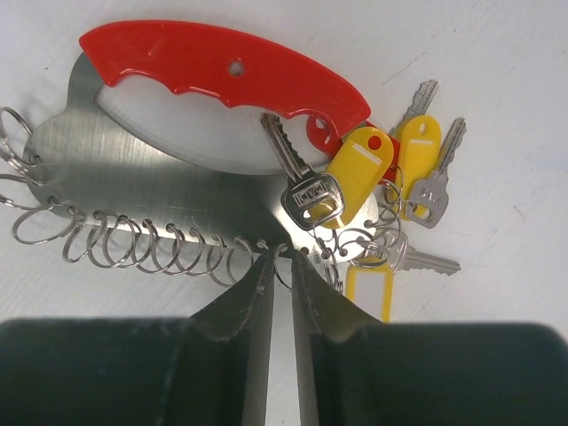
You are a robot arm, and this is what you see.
Prompt: If I push the silver key located at [429, 193] from its left side, will it move toward the centre or away from the centre of the photo?
Response: away from the centre

Prompt: One statement says the silver key located at [429, 193] is right of the image centre; another says it is left. Which should be accepted, the first or the second?
Response: the first

Prompt: Moving the yellow tag located at [421, 133] away from the photo's centre by pulling: which side is the puller on, left or right?
Response: right

